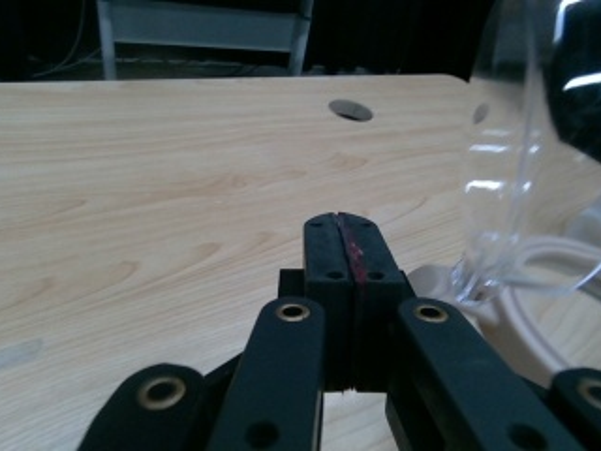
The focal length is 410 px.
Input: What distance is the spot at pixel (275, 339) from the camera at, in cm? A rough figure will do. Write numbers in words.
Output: six centimetres
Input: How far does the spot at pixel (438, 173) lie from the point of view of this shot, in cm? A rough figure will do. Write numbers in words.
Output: thirty-eight centimetres
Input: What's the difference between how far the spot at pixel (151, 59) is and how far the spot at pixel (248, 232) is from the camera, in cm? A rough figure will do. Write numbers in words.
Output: one hundred thirty-six centimetres
